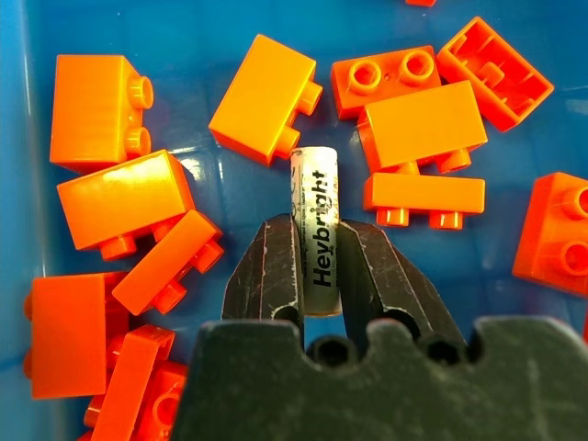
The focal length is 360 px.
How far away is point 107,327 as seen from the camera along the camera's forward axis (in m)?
0.092

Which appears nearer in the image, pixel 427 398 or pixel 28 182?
pixel 427 398

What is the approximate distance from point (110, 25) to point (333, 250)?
0.332 ft

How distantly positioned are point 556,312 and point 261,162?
9.8 centimetres

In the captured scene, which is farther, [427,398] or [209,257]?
[209,257]

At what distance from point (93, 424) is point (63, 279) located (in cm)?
3.7

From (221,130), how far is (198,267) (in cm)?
3.7

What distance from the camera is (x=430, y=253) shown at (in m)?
0.108

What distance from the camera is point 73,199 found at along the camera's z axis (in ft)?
0.306

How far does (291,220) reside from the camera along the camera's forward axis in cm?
10.4

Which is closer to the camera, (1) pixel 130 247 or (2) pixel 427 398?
(2) pixel 427 398

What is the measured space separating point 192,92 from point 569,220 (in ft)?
0.379

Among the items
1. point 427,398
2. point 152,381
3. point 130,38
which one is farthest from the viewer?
point 130,38

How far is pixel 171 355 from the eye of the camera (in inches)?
4.09

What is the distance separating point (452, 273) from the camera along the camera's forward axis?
0.354ft

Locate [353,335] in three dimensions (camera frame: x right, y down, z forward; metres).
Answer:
(0.015, 0.028, 0.087)

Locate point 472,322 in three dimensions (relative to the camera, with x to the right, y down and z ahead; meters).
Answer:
(0.054, 0.030, 0.106)

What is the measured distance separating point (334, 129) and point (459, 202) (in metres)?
0.042

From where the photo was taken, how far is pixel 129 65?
10.1 cm

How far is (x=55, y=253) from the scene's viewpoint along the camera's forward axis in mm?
106

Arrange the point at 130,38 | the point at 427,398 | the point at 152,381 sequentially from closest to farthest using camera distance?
the point at 427,398, the point at 152,381, the point at 130,38

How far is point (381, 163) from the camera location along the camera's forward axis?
97mm

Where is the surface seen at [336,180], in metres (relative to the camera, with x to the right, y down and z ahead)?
(0.014, -0.012, 0.107)
